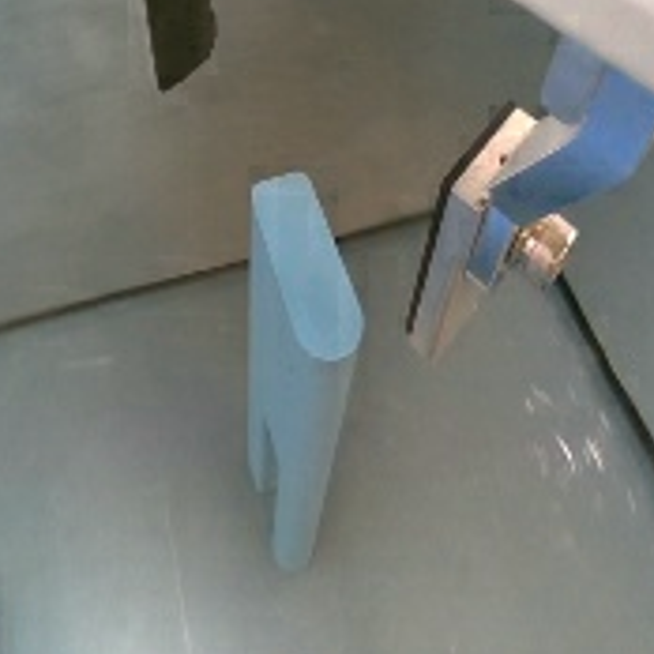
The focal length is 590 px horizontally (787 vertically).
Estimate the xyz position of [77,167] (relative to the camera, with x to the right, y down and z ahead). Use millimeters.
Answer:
(-137, -66, 307)

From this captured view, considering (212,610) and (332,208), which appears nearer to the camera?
(212,610)

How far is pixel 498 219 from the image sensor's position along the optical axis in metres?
0.111

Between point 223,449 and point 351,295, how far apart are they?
6.29 inches

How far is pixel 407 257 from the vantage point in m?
0.372

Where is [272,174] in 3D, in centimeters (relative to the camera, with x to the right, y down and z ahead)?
(-3.2, -6.8, 34.3)

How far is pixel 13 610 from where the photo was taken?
0.854 feet

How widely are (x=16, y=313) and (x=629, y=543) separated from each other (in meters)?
0.336

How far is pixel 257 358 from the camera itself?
0.740 feet

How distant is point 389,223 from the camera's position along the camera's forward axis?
37.6 centimetres

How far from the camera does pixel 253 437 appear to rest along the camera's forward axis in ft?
0.901

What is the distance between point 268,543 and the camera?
28.9 centimetres

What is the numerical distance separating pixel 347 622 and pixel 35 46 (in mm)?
268

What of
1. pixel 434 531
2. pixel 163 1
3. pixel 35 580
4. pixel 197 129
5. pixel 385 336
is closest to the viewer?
pixel 163 1

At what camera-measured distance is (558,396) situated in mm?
344

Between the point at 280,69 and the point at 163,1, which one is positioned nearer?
the point at 163,1

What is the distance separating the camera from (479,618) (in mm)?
288

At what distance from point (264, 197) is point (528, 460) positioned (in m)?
0.208

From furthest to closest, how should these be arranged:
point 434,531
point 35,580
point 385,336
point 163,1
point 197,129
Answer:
point 385,336 → point 197,129 → point 434,531 → point 35,580 → point 163,1

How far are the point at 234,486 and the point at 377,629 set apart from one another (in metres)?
0.085

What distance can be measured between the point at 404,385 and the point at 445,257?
0.215 metres

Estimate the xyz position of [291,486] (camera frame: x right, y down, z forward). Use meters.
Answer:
(-0.014, 0.045, 0.222)

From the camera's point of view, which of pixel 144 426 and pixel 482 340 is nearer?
pixel 144 426
